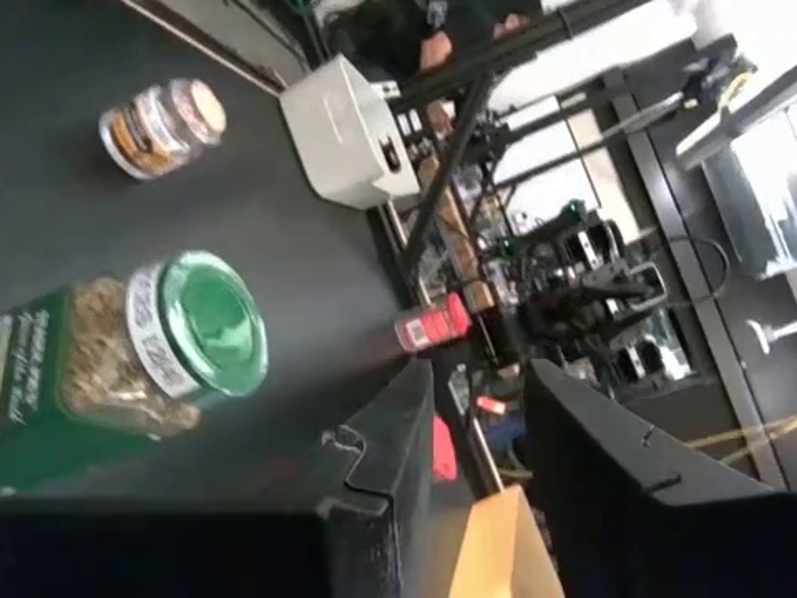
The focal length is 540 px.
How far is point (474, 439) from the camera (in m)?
0.783
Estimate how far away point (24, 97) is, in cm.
26.5
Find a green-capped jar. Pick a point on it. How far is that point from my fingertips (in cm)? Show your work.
Where the fingertips would meet: pixel (489, 388), depth ≈ 10.9 cm
Green-capped jar: pixel (88, 374), depth ≈ 14.2 cm
Ahead = object depth − fingertip depth = 14.2 − 10.9 = 3.3 cm
Right of the fingertips ≈ -10.2 cm
Down from the fingertips ≈ 0.2 cm
Distance = √(ahead² + right² + down²) = √(3.3² + (-10.2)² + 0.2²) = 10.7 cm
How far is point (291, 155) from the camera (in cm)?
56.8
